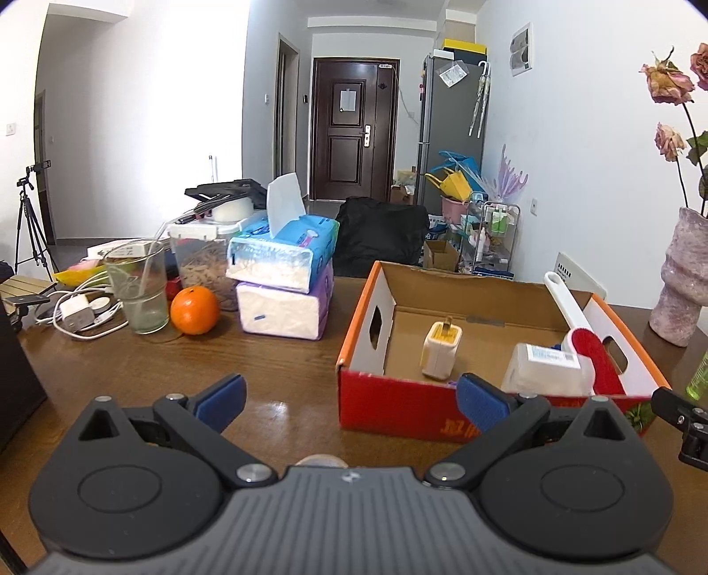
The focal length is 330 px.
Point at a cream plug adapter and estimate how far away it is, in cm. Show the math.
Position in the image: (440, 350)
Edge pixels: (423, 344), (456, 353)
Apparent span = sqrt((456 - 423)^2 + (353 - 344)^2) = 34 px
Physical span: about 3.3 cm
Distance = focal length * physical span / apparent span = 330 * 3.3 / 34 = 32.0 cm
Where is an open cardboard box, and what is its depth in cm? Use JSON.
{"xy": [443, 409], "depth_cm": 23.5}
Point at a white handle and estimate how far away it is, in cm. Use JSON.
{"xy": [568, 303], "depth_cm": 34.9}
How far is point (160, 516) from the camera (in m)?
0.04
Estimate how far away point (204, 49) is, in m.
1.90
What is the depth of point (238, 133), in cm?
223.5
